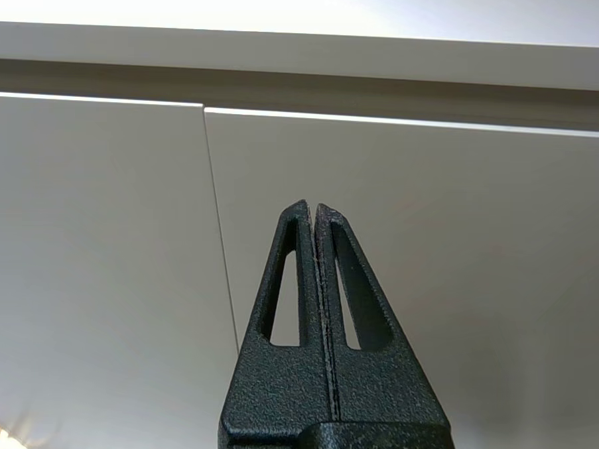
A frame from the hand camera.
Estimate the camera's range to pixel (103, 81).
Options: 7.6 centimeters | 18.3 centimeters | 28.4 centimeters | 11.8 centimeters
28.4 centimeters
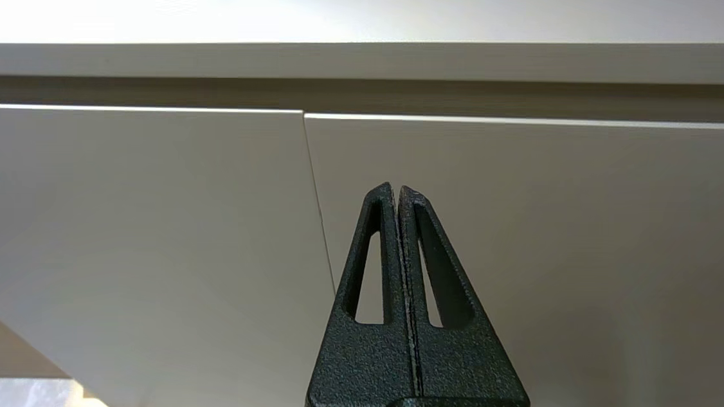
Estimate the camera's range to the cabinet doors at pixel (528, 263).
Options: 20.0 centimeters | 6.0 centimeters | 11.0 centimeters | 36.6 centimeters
36.6 centimeters
